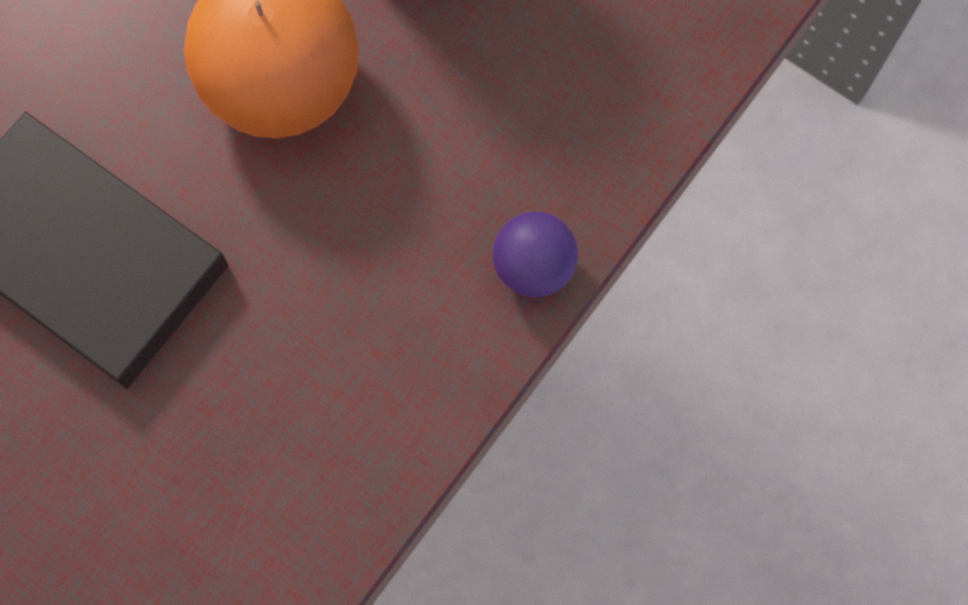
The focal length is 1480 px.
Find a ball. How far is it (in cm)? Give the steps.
Location: (535, 254)
Endpoints: (493, 254), (577, 254)
Size in pixels = 577 − 493 = 84 px
Actual size ≈ 3.8 cm
Depth = focal length × actual size ÷ size in pixels = 1480 × 3.8 ÷ 84 = 67.0 cm
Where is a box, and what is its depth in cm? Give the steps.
Location: (94, 253)
Endpoints: (29, 315), (127, 185)
Size in pixels = √((127 − 29)² + (315 − 185)²) = 163 px
Actual size ≈ 7.6 cm
Depth = focal length × actual size ÷ size in pixels = 1480 × 7.6 ÷ 163 = 69.0 cm
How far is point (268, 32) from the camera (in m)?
0.66
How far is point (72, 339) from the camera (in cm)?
67.8
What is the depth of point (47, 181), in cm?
70.0
